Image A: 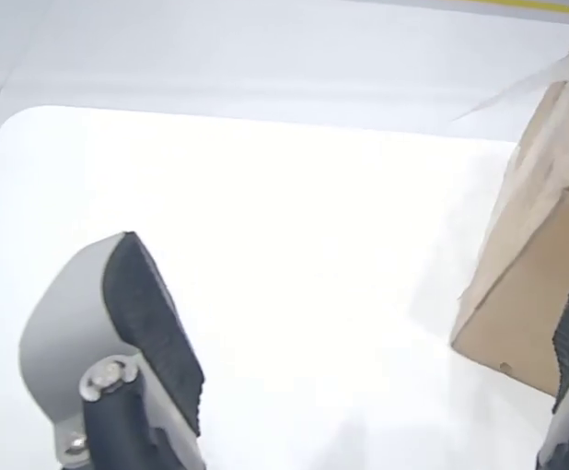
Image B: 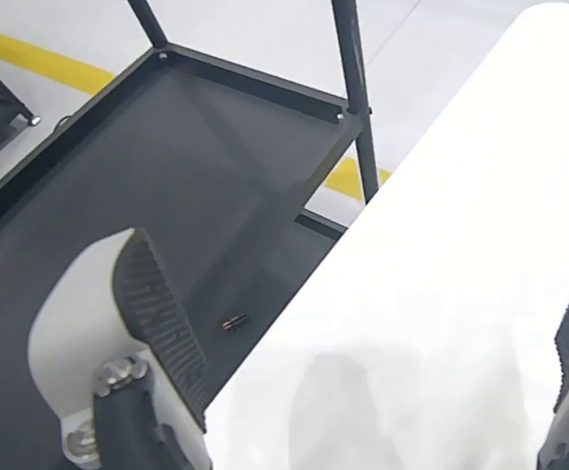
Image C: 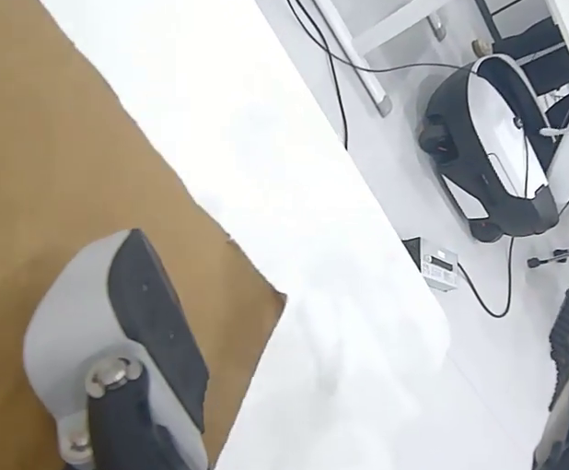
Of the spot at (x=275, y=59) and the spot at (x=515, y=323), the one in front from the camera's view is the spot at (x=275, y=59).
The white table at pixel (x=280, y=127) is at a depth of 389 millimeters.
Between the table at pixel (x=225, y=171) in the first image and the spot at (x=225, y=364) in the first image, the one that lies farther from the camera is the table at pixel (x=225, y=171) in the first image.
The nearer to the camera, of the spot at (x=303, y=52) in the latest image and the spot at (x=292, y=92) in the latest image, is the spot at (x=292, y=92) in the latest image.
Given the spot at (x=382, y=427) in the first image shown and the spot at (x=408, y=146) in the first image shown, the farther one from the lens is the spot at (x=408, y=146) in the first image shown.
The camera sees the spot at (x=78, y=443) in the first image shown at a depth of 87 millimeters.
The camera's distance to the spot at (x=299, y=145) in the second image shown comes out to 551 millimeters.
